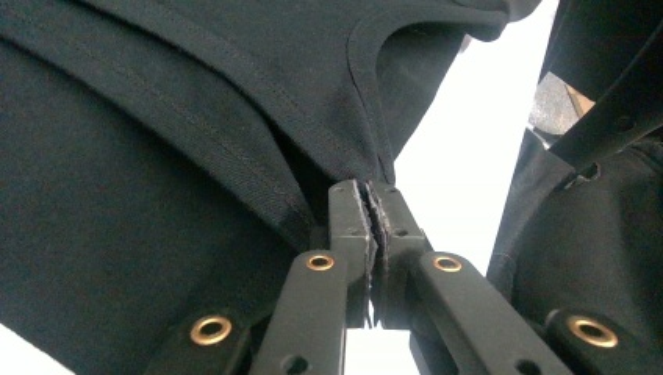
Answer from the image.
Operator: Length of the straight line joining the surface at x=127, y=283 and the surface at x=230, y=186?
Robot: Looks like 46 millimeters.
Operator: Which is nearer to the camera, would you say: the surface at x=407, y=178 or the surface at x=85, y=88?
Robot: The surface at x=85, y=88.
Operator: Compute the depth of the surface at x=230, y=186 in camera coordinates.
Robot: 120 millimeters or so.
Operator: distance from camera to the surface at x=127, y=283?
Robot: I'd estimate 111 millimeters.
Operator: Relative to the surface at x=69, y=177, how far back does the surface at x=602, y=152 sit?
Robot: It's 305 millimeters deeper.
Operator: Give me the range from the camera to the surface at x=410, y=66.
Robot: The depth is 205 millimeters.
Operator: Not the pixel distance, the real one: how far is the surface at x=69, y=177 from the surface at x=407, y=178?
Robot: About 142 millimeters.
